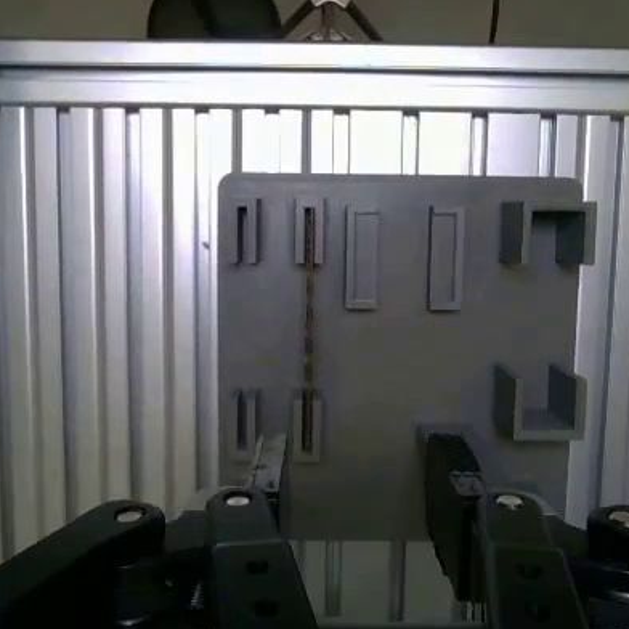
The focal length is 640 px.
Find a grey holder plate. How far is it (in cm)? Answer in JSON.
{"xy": [446, 275], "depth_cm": 35.5}
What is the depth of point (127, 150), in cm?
36.4
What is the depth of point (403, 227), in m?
0.356
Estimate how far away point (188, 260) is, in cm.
36.8
